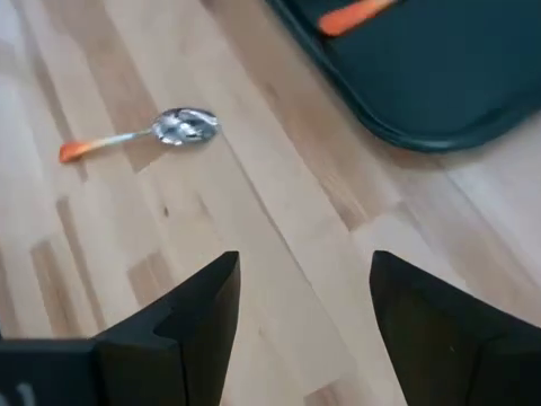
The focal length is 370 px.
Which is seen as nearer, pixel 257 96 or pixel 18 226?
pixel 257 96

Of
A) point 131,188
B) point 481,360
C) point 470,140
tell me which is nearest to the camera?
point 481,360

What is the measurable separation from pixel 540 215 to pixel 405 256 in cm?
8.6

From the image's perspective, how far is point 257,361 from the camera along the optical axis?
0.26 m

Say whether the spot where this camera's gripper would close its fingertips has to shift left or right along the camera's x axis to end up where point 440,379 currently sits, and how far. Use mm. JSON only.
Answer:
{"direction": "right", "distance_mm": 21}

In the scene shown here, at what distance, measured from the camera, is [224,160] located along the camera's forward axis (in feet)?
1.00

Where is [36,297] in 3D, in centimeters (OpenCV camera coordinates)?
(-21.4, 8.6, 33.0)

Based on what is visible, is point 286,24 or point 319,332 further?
point 286,24

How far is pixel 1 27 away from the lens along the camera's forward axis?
0.45 meters

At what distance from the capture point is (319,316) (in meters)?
0.25

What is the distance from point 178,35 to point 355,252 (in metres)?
0.27

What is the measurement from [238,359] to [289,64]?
238mm

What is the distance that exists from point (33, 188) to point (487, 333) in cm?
41.2

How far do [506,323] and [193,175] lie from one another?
27.4cm

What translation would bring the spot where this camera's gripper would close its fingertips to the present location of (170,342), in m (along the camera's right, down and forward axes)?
(-0.027, 0.002, -0.052)

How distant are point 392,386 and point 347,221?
110mm

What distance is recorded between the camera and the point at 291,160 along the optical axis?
0.941 ft

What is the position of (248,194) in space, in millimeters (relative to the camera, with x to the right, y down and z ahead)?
(-17, -7, 291)

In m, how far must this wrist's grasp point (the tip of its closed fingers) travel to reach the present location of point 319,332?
0.16

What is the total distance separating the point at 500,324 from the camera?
0.06m

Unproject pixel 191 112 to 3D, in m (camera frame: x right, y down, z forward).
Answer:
(-0.069, -0.079, 0.318)

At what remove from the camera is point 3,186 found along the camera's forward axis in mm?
378

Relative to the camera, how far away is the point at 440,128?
256 mm

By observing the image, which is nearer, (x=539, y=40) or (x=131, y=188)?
(x=539, y=40)

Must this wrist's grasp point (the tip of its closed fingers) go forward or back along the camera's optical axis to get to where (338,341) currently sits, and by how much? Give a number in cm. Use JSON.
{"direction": "forward", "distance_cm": 13.6}

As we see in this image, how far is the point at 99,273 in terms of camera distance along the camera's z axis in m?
0.32

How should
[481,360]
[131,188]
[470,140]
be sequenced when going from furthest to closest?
[131,188], [470,140], [481,360]
